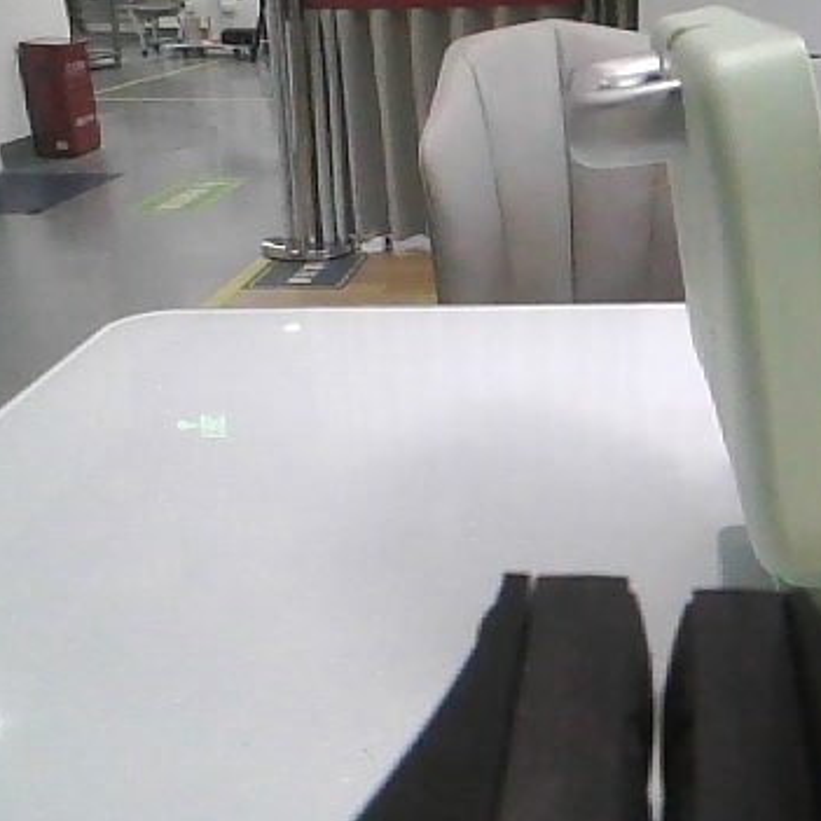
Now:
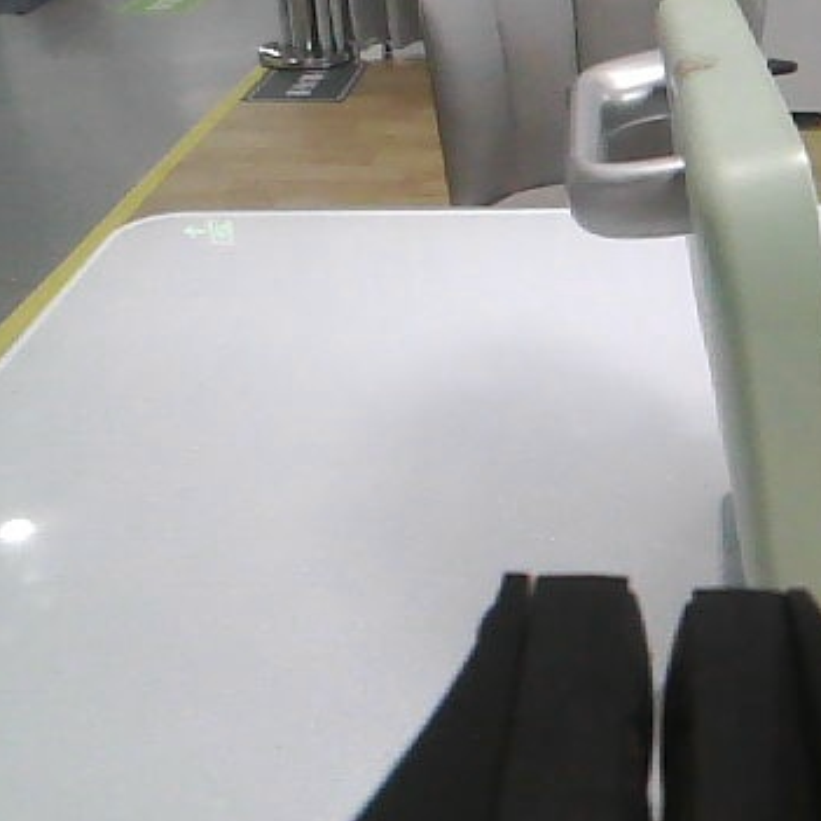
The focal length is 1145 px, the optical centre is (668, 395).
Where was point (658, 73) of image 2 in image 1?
[652, 65]
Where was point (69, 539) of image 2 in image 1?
[40, 573]
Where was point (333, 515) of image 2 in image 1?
[317, 551]
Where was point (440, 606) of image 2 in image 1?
[427, 627]
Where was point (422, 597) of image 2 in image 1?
[407, 619]
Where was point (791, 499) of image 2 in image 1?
[795, 403]
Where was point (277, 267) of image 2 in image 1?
[271, 353]
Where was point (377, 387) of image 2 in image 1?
[368, 446]
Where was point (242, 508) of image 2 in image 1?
[223, 546]
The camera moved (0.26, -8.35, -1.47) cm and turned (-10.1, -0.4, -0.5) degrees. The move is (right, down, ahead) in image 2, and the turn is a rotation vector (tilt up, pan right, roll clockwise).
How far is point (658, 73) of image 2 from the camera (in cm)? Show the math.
In image 1: (652, 65)
Lens distortion: small
With the camera's turn undone = (652, 65) rotated by (10.1, 0.4, 0.5) degrees = (663, -168)
Shift in y = -168 - 73 = -241 px
Pixels from centre = -168 - 395 = -563 px
Depth = (focal length * move down - pixels from centre * move ahead) / shift = (1145 * (-8.35) - (-563) * (-1.47)) / (-241) = (-9560.75 - 827.61) / (-241) = -10388.36 / (-241) = 43.1 cm
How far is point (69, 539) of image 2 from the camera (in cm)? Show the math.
In image 1: (40, 573)
Lens distortion: small
With the camera's turn undone = (40, 573) rotated by (10.1, 0.4, 0.5) degrees = (57, 364)
Shift in y = 364 - 539 = -175 px
Pixels from centre = 364 - 395 = -31 px
Depth = (focal length * move down - pixels from centre * move ahead) / shift = (1145 * (-8.35) - (-31) * (-1.47)) / (-175) = (-9560.75 - 45.57) / (-175) = -9606.32 / (-175) = 54.9 cm
